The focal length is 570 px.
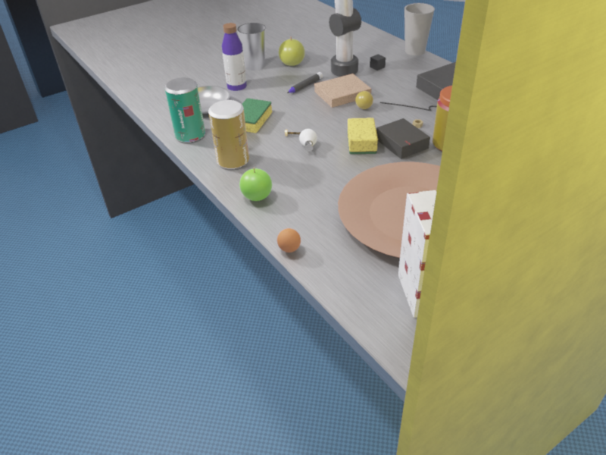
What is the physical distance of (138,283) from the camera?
6.441 feet

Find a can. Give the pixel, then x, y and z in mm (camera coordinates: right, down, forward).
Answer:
(185,109), at (-240, -240, 1154)

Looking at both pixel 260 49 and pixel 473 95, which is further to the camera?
pixel 260 49

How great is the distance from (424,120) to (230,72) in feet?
1.542

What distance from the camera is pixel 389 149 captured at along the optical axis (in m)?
1.160

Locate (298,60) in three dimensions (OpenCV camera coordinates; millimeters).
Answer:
(-11, -425, 1443)

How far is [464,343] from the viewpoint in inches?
27.39

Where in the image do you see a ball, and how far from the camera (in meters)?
[364, 99], 1.263 meters

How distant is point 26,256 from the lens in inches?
82.05

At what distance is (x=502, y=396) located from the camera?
925mm

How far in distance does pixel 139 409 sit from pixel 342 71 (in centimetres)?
107.4

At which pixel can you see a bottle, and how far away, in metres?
[233, 58], 1.324 metres

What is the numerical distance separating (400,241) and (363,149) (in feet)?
0.891

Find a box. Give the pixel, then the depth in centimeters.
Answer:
[341,89], 131.8 centimeters

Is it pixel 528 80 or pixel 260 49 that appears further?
pixel 260 49

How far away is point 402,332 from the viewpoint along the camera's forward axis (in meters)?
0.814

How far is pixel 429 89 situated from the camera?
131.9 cm

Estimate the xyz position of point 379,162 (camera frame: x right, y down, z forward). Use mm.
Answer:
(152, -129, 1132)

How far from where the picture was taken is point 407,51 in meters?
1.494

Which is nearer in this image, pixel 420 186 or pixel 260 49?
pixel 420 186

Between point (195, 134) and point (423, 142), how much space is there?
0.473 m
